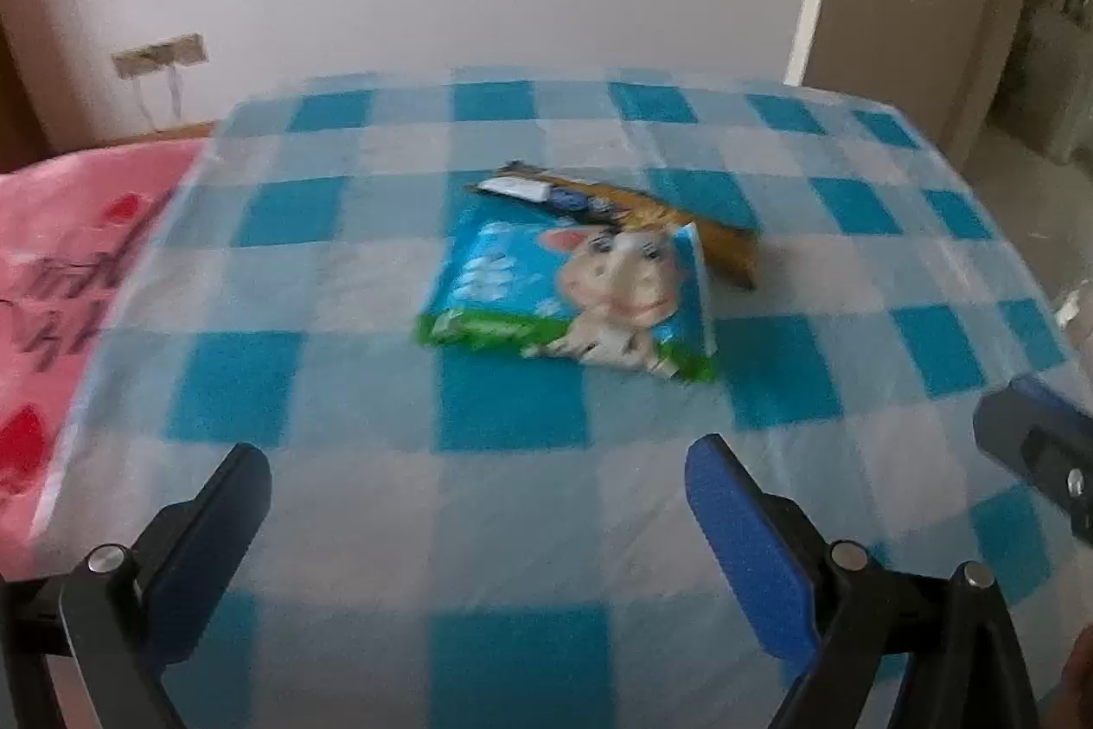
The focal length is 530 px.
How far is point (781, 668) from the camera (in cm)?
12.2
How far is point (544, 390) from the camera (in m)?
0.201
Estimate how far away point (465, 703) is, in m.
0.126
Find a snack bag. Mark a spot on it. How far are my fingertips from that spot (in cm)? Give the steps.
Where the fingertips would meet: pixel (475, 435), depth ≈ 13.1 cm
Snack bag: pixel (553, 285), depth ≈ 19.9 cm
Ahead = object depth - fingertip depth = 19.9 - 13.1 = 6.8 cm
Right of the fingertips ≈ 2.9 cm
Down from the fingertips ≈ -3.9 cm
Total distance = √(ahead² + right² + down²) = √(6.8² + 2.9² + (-3.9)²) = 8.4 cm
